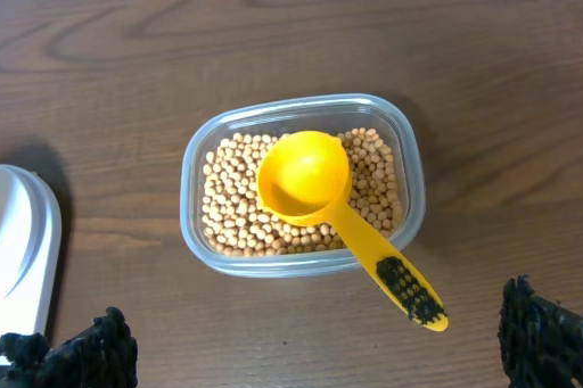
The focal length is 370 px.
Determine if the end effector, advanced 10 cm along its pointing direction, would still be short of the yellow scoop at (304, 174).
A) Yes B) No
-> A
Is the yellow scoop at (304, 174) on the gripper's line, within 0.99 cm?
A) Yes B) No
-> B
